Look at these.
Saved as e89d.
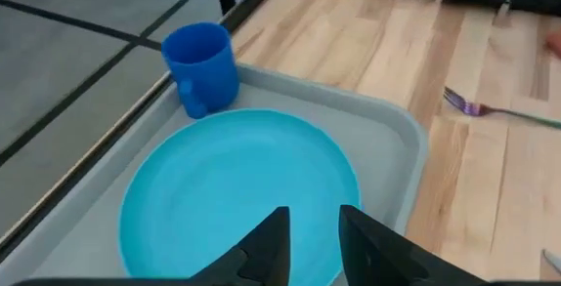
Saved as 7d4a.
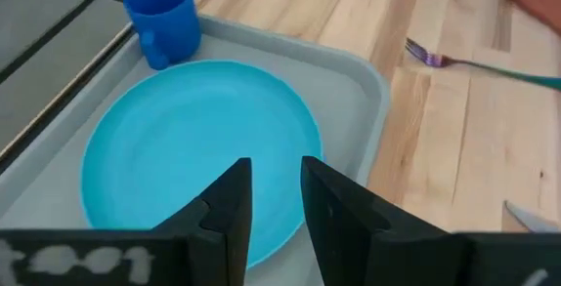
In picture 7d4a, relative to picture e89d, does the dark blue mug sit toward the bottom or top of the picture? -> Top
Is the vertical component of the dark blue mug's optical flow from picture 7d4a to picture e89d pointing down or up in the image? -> Down
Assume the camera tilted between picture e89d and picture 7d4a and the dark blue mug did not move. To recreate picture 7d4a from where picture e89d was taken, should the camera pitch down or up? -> Down
